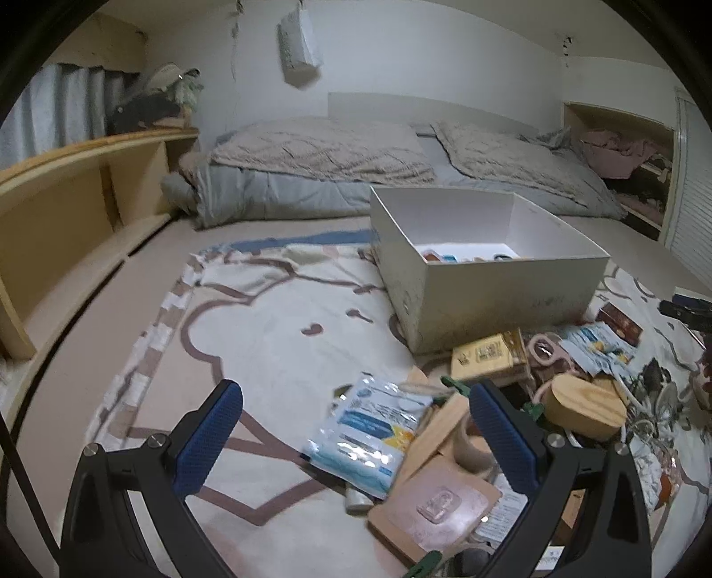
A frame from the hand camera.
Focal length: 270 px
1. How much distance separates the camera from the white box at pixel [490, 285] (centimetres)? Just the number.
24.1
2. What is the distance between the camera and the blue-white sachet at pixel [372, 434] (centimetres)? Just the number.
18.0
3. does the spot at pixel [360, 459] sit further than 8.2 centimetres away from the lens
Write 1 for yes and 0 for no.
1
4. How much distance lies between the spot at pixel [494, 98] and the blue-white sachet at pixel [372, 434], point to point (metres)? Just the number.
1.520
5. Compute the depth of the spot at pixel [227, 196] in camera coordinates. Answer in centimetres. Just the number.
61.5
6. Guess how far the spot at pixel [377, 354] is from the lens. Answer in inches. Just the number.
11.3
